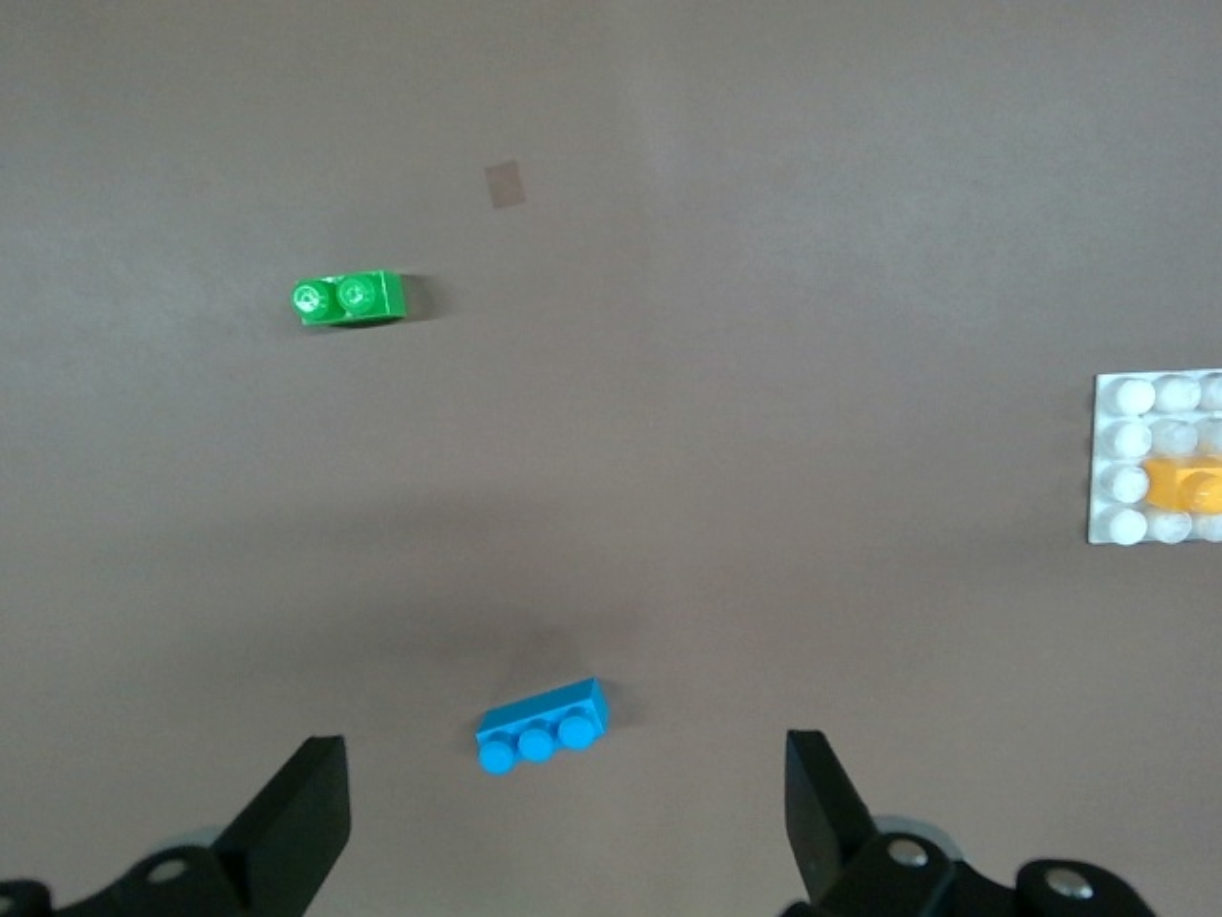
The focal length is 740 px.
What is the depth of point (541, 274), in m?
0.54
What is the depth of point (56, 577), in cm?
59.5
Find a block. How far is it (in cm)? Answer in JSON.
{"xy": [1188, 488], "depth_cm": 52.2}
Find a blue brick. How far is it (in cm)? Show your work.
Location: (545, 725)
Opposite edges: (478, 747), (607, 707)
Apparent size = √((607 - 478)² + (747 - 707)²) = 135 px
True size ≈ 10.1 cm
Depth = focal length · true size / apparent size = 740 · 10.1 / 135 = 55.4 cm
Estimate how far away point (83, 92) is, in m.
0.53
